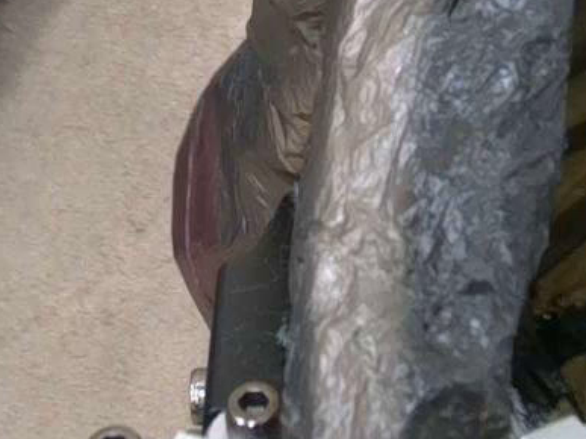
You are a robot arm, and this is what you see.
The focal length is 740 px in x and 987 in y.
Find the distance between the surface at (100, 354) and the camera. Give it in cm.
59.2 cm
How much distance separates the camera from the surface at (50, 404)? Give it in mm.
568 mm
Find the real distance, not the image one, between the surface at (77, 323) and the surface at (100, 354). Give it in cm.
3.2 cm
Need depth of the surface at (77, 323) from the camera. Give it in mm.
605 mm
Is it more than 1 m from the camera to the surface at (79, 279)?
No
